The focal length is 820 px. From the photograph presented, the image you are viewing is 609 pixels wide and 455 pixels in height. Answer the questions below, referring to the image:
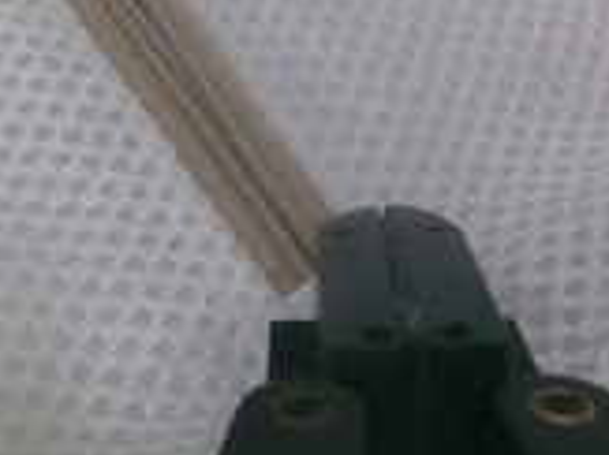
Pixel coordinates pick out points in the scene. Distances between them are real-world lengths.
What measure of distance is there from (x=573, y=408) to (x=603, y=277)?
3.1 centimetres

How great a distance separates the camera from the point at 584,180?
0.103 metres

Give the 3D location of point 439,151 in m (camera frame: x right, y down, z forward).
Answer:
(0.018, -0.010, 0.109)

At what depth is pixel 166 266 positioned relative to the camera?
3.79 inches

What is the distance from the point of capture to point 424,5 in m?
0.128

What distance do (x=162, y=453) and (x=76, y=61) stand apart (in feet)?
0.183

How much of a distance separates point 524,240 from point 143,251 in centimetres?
4.6

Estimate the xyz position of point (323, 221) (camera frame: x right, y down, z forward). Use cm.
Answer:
(0.2, -0.1, 10.2)

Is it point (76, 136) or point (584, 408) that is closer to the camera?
point (584, 408)

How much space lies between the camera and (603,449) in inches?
2.40

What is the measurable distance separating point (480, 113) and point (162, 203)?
0.046 metres

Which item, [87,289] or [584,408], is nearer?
[584,408]

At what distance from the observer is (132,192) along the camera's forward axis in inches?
3.96

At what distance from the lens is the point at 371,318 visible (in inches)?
2.99

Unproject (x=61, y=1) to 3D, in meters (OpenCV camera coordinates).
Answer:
(-0.036, -0.033, 0.120)

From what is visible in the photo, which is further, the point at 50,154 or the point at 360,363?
the point at 50,154

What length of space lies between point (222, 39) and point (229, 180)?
27 millimetres

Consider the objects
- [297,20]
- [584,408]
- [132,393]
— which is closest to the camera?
[584,408]

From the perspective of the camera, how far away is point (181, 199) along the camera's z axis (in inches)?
3.98

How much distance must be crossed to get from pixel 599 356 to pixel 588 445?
31 mm

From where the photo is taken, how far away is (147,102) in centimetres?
11.0

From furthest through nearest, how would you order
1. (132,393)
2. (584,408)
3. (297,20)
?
(297,20) > (132,393) > (584,408)

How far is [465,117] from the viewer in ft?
0.371
